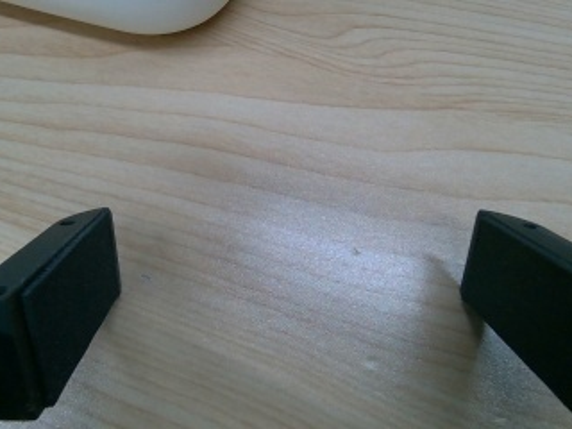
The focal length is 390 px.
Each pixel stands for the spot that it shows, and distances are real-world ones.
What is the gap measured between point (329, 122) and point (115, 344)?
0.088 meters

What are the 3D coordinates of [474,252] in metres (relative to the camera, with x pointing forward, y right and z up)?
(0.088, 0.041, -0.008)

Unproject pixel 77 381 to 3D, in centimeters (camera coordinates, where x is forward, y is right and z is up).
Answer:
(8.5, -4.8, -3.8)

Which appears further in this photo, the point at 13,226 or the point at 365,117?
the point at 365,117

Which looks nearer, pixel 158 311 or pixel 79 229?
pixel 79 229

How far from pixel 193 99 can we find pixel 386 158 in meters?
0.064

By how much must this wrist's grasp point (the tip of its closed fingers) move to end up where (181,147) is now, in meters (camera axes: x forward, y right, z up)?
(0.003, -0.032, 0.027)

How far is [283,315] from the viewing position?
0.096m

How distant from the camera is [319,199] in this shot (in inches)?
4.38

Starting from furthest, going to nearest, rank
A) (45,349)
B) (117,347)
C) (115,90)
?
1. (115,90)
2. (117,347)
3. (45,349)

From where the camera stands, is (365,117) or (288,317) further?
(365,117)

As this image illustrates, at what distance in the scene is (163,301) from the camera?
0.095 m

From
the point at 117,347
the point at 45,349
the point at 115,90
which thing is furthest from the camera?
the point at 115,90

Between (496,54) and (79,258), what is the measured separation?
148 millimetres

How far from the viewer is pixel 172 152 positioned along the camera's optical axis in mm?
115

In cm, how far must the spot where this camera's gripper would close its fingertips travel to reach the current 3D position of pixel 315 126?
3.6

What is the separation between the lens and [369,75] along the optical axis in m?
0.133

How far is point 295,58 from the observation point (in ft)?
0.442

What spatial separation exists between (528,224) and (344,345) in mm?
48

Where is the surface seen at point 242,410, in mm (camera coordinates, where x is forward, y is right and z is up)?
(86, -10, -44)

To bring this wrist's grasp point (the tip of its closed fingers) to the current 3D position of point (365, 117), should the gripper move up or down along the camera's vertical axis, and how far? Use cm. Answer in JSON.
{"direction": "up", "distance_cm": 3.7}

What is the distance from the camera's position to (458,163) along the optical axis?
12.0 cm

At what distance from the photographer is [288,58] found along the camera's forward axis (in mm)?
135

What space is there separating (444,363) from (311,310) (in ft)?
0.109

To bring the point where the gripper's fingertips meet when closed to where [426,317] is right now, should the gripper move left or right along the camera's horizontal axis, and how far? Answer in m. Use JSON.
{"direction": "right", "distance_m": 0.034}

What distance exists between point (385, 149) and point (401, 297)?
0.045 m

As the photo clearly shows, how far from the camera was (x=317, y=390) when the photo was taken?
3.51 inches
